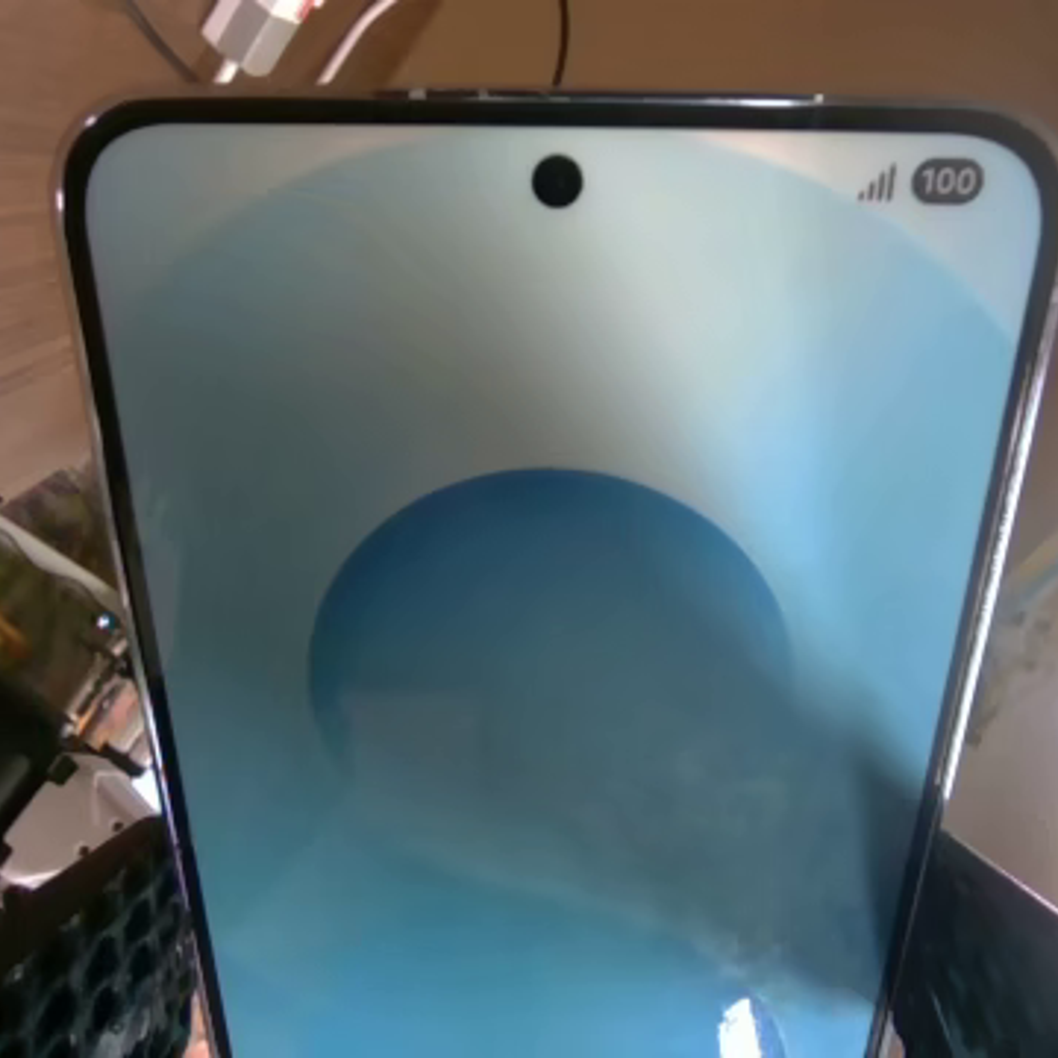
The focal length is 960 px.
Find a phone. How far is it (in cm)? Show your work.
Pixel: (565, 365)
Edges: (124, 576), (991, 576)
Span in the image = 991 - 124 = 867 px
Real span ≈ 7.1 cm
Depth = focal length * real span / span in the image = 960 * 7.1 / 867 = 7.9 cm
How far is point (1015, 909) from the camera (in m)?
0.07
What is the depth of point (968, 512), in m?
0.08
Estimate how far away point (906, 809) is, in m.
0.09
